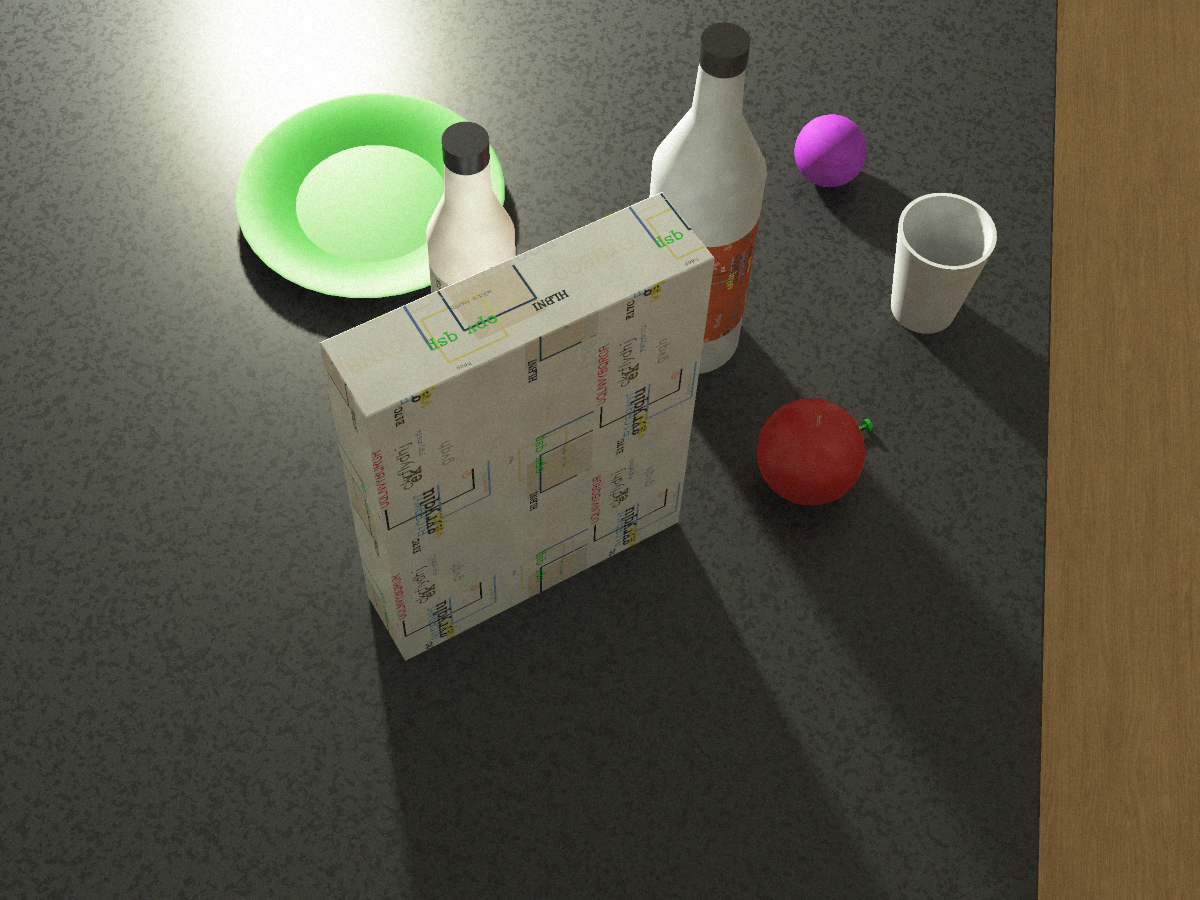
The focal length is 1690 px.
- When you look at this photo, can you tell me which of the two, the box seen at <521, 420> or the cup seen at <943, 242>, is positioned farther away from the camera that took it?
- the cup
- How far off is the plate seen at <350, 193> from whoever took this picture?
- 1.33 metres
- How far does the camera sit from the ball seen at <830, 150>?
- 1.31 metres
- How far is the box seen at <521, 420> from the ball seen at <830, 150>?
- 0.47 metres
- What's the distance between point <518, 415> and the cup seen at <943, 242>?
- 0.46 metres
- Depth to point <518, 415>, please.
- 0.95 metres
